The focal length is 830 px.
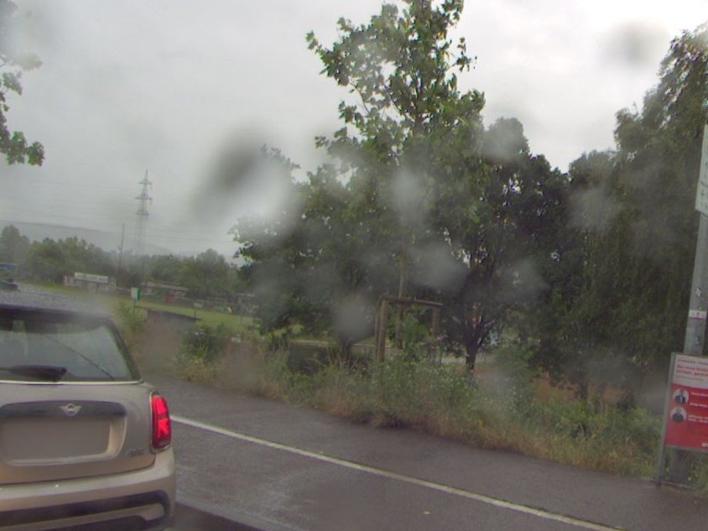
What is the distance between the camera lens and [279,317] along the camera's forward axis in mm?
42868

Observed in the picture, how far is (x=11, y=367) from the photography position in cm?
397

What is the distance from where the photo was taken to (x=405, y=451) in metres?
8.26

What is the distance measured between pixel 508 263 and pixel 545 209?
157 inches

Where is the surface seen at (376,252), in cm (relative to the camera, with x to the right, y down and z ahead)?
(118, -57, 4135)

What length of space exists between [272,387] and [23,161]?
9.84 metres

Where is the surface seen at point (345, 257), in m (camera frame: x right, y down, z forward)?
(-0.38, -0.41, 43.36)

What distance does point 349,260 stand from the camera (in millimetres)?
42665

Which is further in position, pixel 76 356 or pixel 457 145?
pixel 457 145

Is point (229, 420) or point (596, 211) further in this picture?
point (596, 211)

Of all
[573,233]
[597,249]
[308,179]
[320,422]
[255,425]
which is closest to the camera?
[255,425]

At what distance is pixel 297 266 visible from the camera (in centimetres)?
4650

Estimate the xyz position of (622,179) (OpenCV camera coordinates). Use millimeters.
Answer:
(10855, -3381, 32808)

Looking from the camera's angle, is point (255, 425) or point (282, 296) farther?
point (282, 296)

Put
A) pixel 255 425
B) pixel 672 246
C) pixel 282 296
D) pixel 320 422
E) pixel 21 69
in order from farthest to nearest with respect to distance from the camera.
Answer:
pixel 282 296 > pixel 672 246 > pixel 21 69 > pixel 320 422 > pixel 255 425

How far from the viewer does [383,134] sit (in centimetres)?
1005

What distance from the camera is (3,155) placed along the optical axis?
18.9 meters

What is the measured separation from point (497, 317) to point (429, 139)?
33249 millimetres

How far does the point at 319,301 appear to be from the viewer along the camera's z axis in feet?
139

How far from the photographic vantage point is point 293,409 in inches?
395

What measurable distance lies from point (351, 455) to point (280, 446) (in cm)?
67

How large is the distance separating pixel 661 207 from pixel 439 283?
12670 mm

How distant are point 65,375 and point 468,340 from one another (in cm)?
3915
